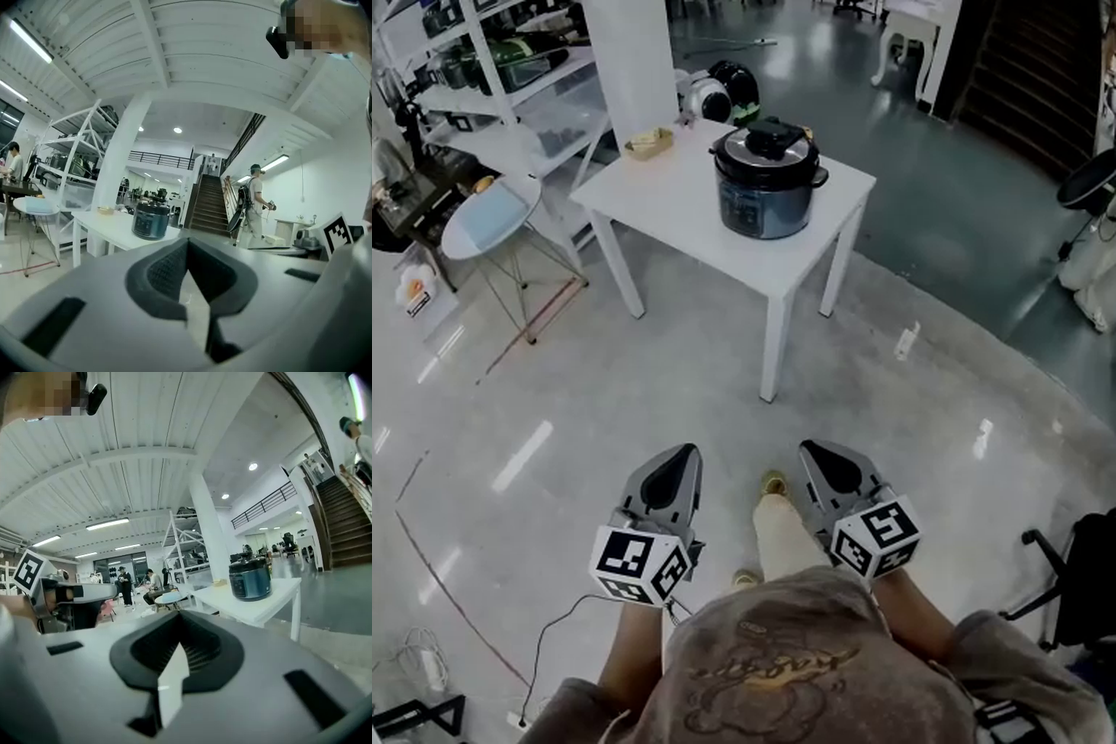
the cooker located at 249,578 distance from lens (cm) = 56
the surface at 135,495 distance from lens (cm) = 219
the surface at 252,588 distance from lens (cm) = 56
